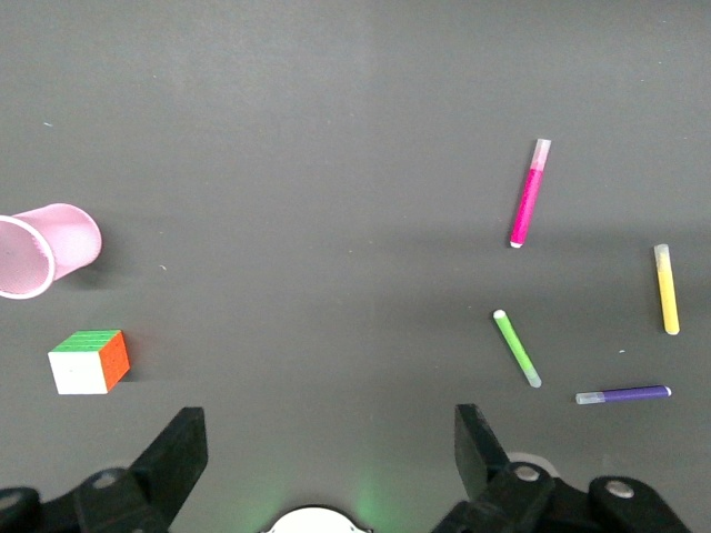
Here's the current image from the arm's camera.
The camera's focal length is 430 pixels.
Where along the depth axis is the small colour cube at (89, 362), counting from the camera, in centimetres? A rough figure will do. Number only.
52

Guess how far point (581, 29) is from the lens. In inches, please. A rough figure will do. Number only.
18

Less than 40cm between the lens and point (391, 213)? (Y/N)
N.

